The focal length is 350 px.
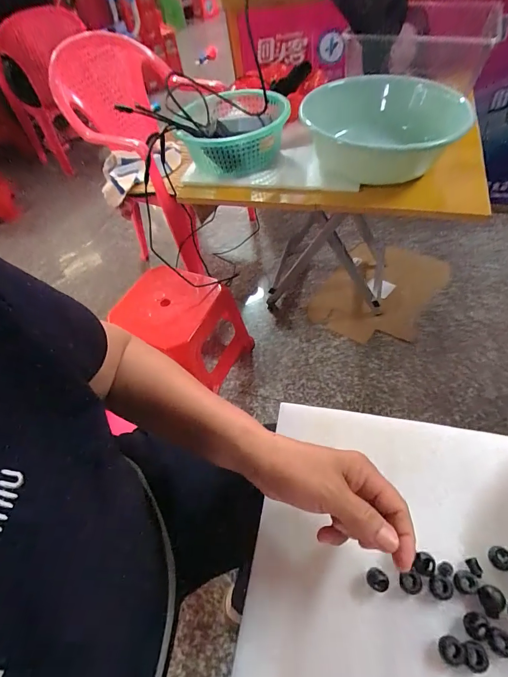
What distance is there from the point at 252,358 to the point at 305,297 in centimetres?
30.7

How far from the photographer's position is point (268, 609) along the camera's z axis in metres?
0.308

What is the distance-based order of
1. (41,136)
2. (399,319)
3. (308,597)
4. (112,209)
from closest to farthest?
1. (308,597)
2. (399,319)
3. (112,209)
4. (41,136)

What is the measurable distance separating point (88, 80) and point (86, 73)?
4.6cm

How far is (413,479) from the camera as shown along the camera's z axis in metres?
0.341

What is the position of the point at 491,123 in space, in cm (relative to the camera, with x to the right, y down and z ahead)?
(83.9, -76.1, 125.1)

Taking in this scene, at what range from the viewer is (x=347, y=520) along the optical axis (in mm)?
257

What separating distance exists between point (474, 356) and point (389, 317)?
0.883ft

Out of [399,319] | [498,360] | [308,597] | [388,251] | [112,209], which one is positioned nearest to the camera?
[308,597]

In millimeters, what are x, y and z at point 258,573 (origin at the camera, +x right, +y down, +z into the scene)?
(4, 214, 322)

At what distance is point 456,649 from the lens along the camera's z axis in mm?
265

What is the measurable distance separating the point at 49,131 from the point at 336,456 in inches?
91.02

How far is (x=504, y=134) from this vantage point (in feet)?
4.187

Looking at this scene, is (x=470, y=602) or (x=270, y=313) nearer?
(x=470, y=602)

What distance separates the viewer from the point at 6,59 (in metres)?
1.753

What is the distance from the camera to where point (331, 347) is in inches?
42.39

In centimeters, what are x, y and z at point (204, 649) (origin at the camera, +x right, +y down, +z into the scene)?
(-9.6, 59.7, 67.8)

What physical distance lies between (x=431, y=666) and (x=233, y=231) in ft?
4.989

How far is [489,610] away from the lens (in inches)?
10.95

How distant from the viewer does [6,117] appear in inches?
81.47

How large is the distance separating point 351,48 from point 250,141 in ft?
2.195

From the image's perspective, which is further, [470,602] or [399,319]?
[399,319]
